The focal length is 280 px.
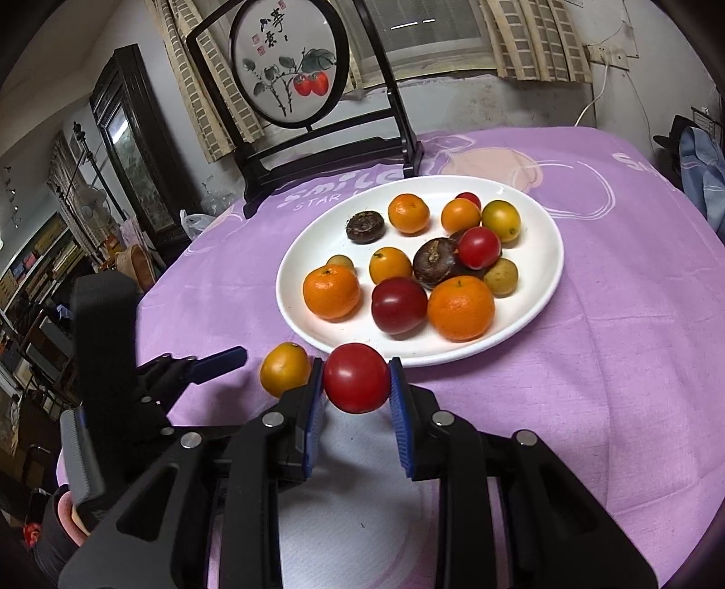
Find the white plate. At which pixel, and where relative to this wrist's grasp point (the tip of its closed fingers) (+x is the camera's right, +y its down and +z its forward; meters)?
[541, 218], offset (0.161, -0.106, 0.073)

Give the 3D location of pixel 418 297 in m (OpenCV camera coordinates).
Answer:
(0.038, 0.001, 0.177)

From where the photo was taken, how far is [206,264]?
41.3 cm

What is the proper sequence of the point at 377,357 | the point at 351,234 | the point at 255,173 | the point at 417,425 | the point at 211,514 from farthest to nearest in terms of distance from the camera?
the point at 255,173 → the point at 351,234 → the point at 377,357 → the point at 417,425 → the point at 211,514

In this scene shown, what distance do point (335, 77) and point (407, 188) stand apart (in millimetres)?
218

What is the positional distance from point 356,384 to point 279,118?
1.770 ft

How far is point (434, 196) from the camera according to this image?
304mm

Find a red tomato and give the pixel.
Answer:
[357,377]

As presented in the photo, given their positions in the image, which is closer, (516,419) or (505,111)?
(516,419)

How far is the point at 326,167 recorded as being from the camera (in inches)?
19.24

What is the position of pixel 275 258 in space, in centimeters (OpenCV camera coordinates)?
(-10.9, -4.9, 35.1)

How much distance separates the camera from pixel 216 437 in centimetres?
6.7

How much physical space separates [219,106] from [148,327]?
0.45 meters

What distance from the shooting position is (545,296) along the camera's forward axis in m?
0.14

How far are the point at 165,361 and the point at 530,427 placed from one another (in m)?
0.25

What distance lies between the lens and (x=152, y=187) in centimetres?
121.9

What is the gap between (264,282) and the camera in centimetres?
31.8

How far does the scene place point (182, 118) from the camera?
107.4cm

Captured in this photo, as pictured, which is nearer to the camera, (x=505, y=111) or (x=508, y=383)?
(x=508, y=383)
